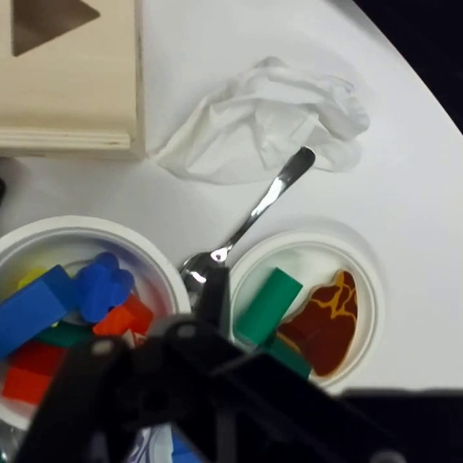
Question: How long is the napkin at [281, 110] from one end to the other? I need it in centimeters. Roughly is fine. Digits only.
Answer: 15

Question: What is the true 3D distance from the blue block at [45, 299] to the napkin at [281, 110]? I need it in centimeters. Roughly is fine. Digits only.
Answer: 22

